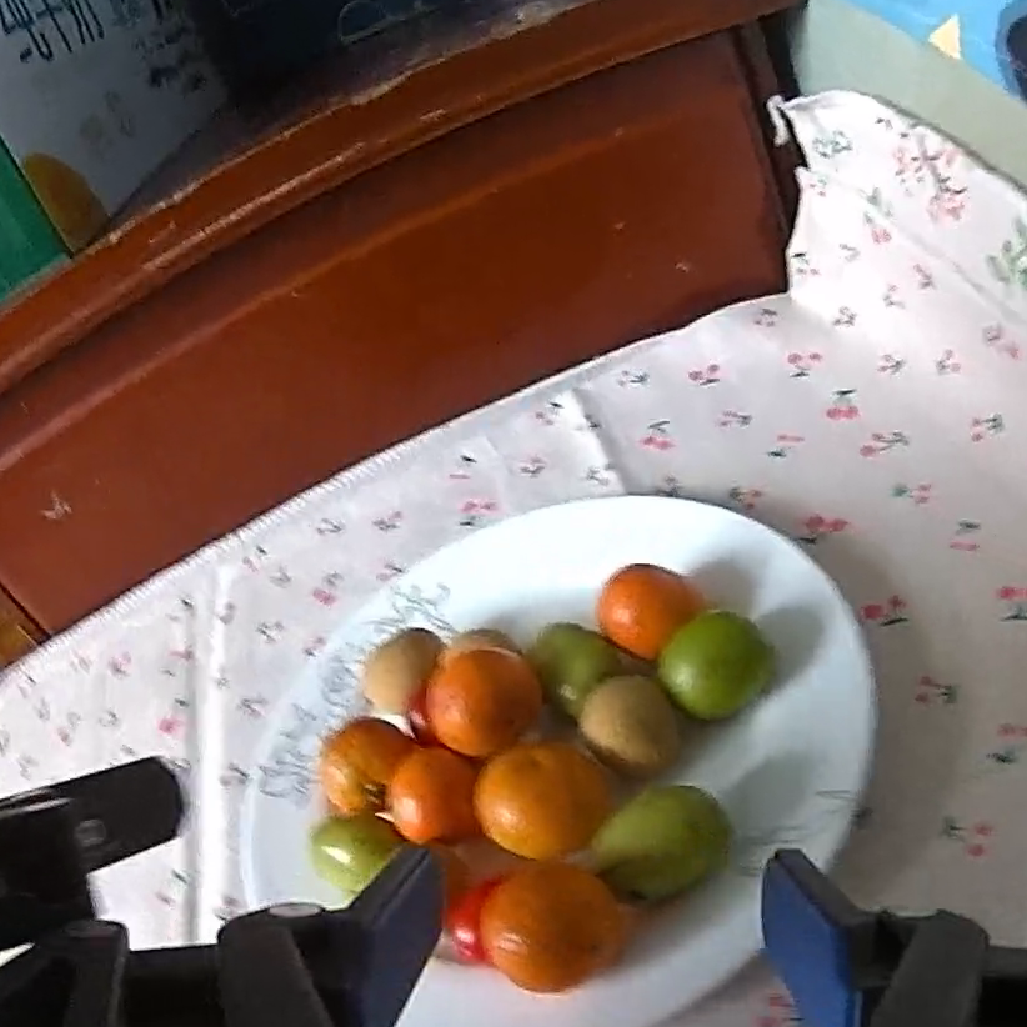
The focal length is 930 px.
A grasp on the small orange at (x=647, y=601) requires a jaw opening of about 1 in.
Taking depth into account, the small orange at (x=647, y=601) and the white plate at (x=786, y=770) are 3 in apart.
